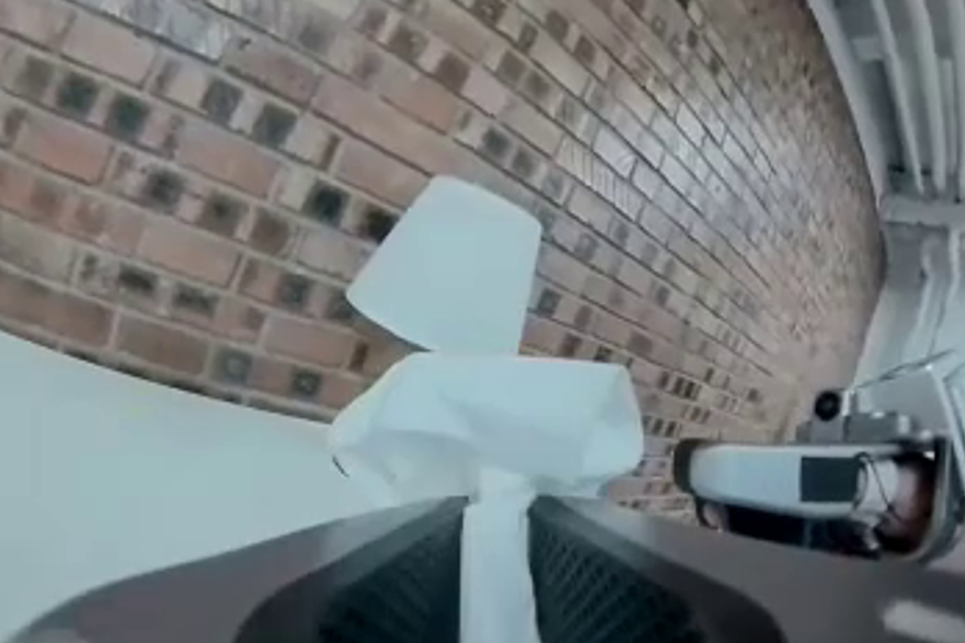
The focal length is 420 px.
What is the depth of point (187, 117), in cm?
40.7
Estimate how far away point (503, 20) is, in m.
0.575
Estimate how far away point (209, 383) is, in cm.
48.0
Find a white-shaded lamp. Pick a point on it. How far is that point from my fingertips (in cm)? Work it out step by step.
Where the fingertips would meet: pixel (512, 479), depth ≈ 11.0 cm
White-shaded lamp: pixel (453, 272), depth ≈ 41.4 cm
Ahead = object depth - fingertip depth = 41.4 - 11.0 = 30.4 cm
Right of the fingertips ≈ -3.8 cm
Down from the fingertips ≈ -6.7 cm
Total distance = sqrt(ahead^2 + right^2 + down^2) = sqrt(30.4^2 + (-3.8)^2 + (-6.7)^2) = 31.4 cm
